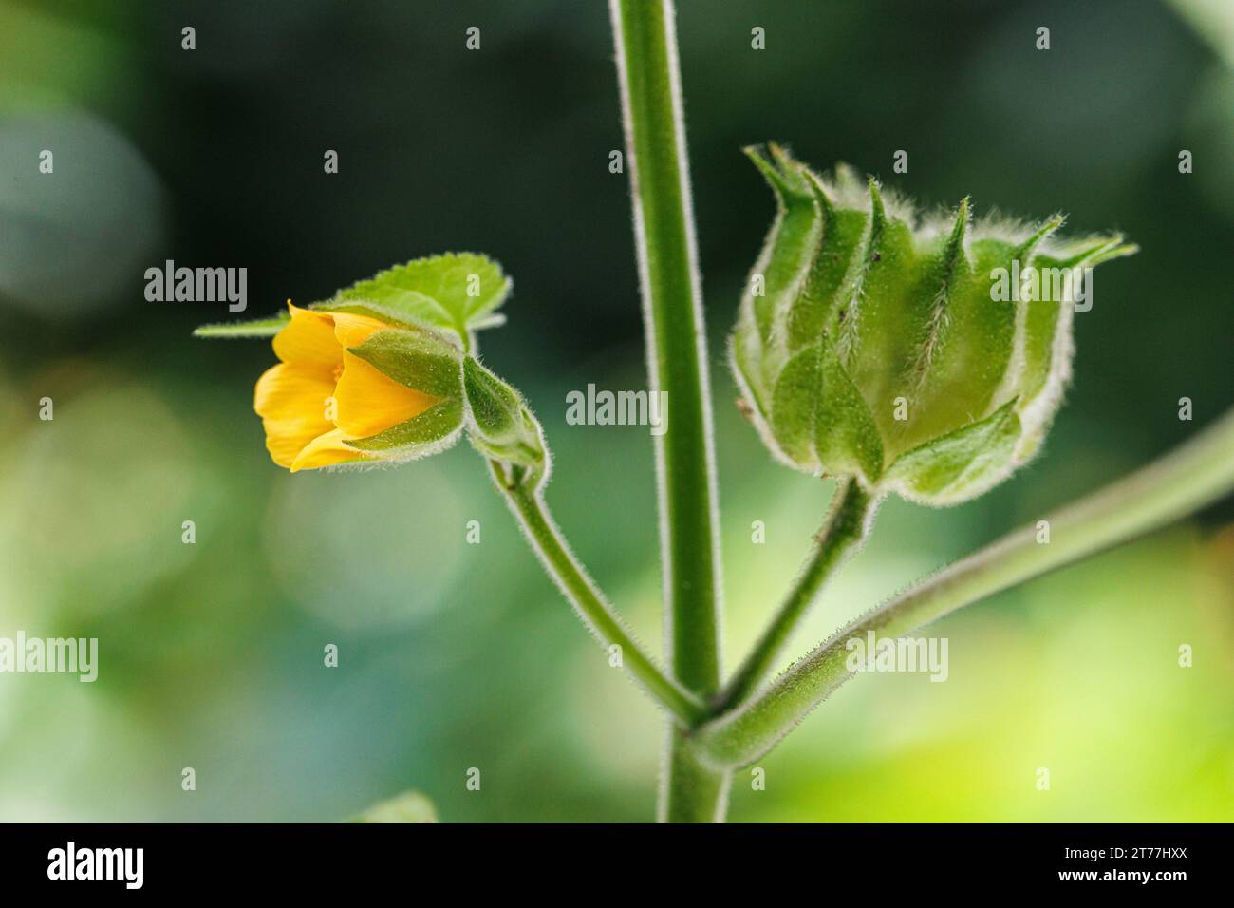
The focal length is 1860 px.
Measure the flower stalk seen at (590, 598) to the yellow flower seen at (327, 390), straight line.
2.3 cm.
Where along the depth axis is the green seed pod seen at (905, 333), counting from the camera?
11.0 cm.
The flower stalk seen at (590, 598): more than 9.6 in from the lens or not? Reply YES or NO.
NO.
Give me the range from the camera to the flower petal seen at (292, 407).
11.8 cm.
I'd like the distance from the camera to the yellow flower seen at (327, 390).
11.8 cm.
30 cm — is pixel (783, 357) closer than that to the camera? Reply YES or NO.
YES.
